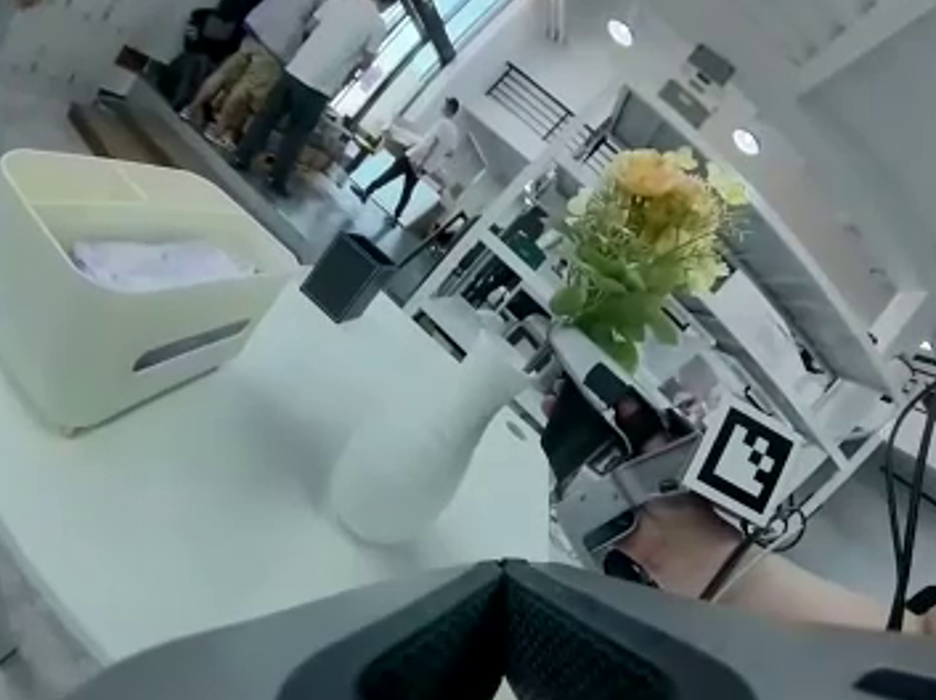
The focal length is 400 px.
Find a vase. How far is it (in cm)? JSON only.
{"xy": [412, 470], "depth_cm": 29.5}
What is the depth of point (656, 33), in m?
4.79
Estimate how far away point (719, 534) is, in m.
0.24
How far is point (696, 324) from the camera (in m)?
1.45
